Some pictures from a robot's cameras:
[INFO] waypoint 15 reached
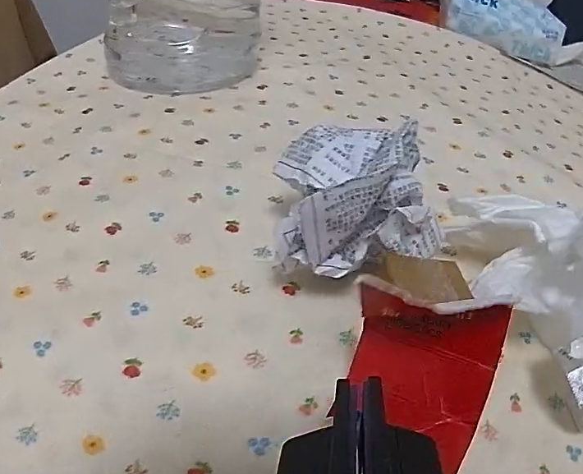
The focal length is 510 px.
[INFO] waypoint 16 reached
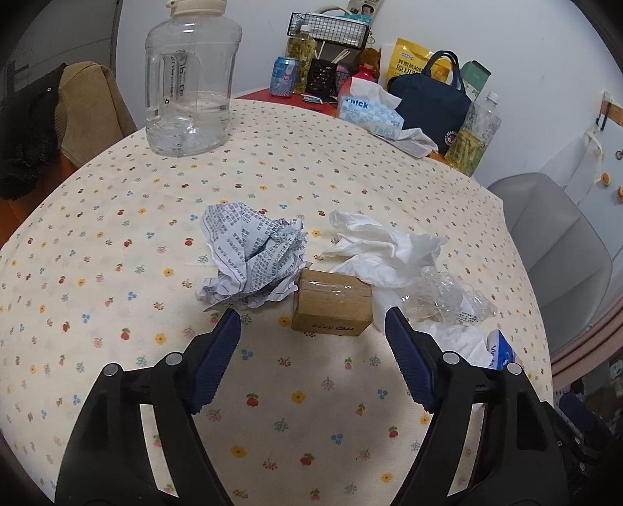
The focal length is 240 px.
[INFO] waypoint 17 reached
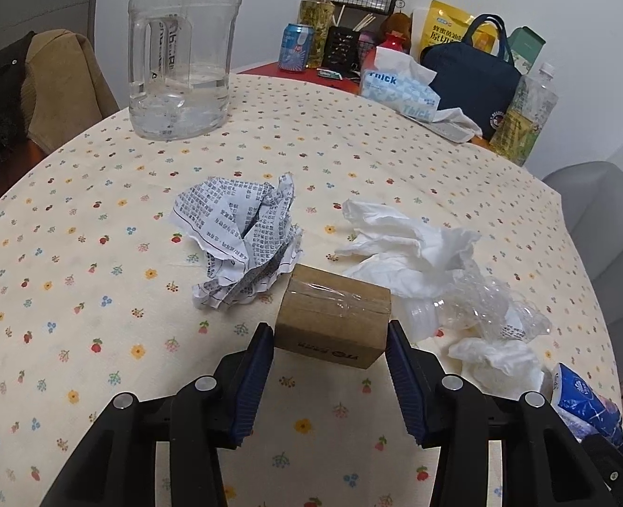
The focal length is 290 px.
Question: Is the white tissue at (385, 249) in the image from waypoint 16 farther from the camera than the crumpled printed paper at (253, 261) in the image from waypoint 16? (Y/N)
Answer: Y.

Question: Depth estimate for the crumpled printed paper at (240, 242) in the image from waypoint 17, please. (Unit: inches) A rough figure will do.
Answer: 5 inches.

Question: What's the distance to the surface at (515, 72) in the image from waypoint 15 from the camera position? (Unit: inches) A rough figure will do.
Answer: 18 inches.

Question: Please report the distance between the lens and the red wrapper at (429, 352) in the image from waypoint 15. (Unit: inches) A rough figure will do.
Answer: 6 inches.

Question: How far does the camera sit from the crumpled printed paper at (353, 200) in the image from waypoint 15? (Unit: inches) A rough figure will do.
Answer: 8 inches.

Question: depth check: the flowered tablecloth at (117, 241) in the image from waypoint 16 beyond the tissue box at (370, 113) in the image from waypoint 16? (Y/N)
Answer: N.

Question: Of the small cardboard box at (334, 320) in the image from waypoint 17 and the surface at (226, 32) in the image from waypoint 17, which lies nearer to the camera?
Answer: The small cardboard box at (334, 320) in the image from waypoint 17.

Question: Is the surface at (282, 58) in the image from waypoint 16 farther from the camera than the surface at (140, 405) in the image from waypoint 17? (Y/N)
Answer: Y.

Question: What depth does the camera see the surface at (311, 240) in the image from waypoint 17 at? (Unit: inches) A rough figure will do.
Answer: 8 inches.

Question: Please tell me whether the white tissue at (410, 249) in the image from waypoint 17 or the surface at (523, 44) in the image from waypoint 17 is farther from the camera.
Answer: The surface at (523, 44) in the image from waypoint 17.

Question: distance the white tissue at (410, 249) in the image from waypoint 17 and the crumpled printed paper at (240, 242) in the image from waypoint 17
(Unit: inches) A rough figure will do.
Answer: 4 inches.

